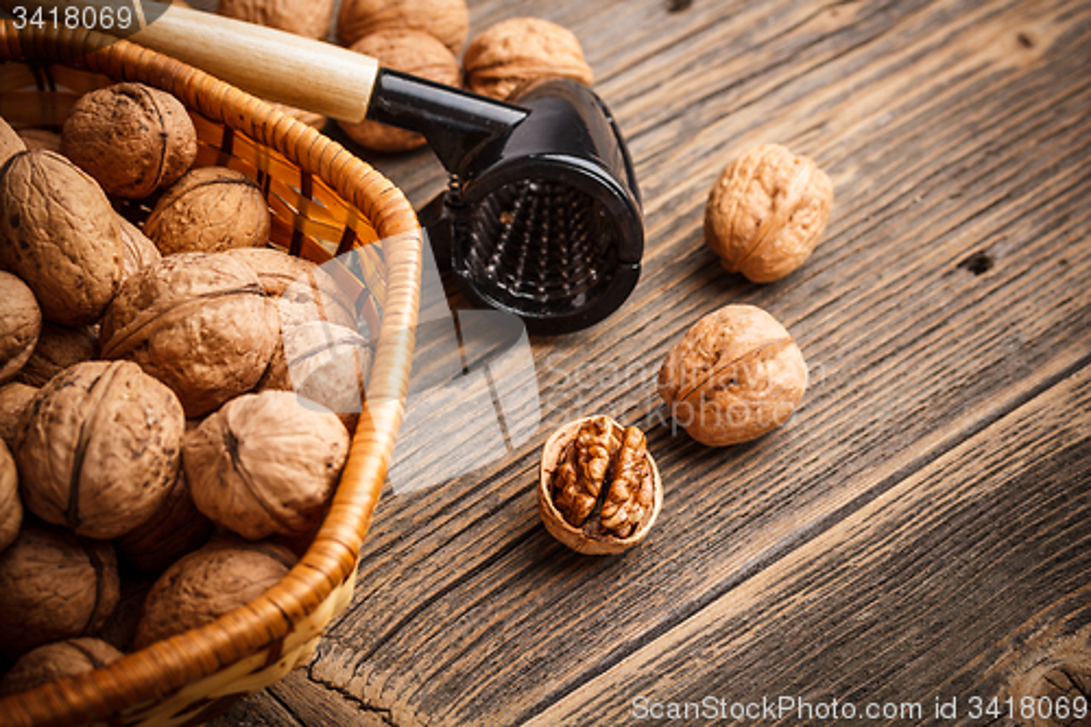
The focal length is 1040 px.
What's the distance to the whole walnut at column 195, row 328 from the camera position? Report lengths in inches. 9.1 in
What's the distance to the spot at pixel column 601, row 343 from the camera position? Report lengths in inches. 12.3 in
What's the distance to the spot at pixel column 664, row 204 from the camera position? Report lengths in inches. 13.4 in
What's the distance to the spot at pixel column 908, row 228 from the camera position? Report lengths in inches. 13.2 in
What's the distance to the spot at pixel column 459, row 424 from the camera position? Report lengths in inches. 11.8 in
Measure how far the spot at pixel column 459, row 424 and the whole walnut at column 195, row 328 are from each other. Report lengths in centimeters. 9.1 cm
